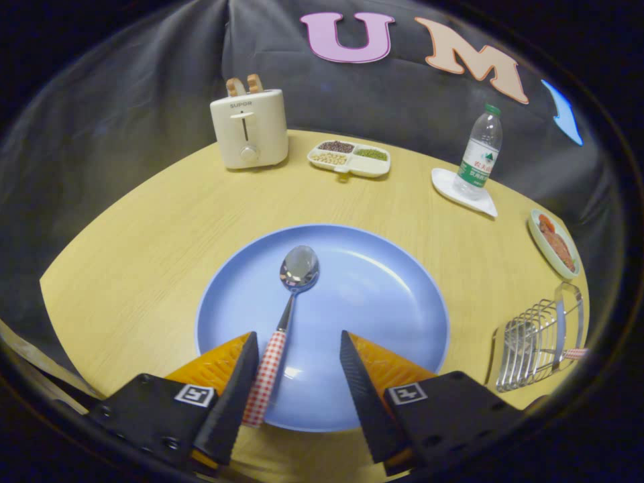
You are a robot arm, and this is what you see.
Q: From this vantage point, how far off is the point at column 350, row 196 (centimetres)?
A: 33.1 cm
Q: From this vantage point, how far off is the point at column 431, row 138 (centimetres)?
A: 52.9 cm
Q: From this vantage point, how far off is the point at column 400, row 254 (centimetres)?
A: 21.4 cm
